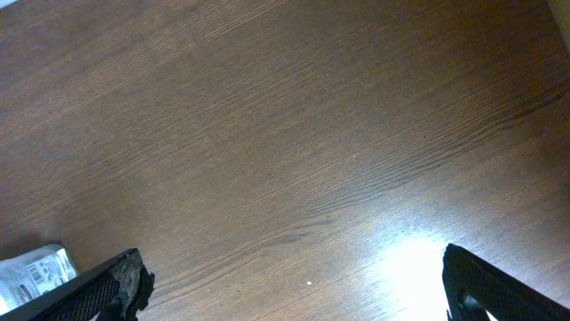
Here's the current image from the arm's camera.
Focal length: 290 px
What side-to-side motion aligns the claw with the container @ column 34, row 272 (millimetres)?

Left: 264 mm

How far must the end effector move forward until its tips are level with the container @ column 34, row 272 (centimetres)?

15.2 cm

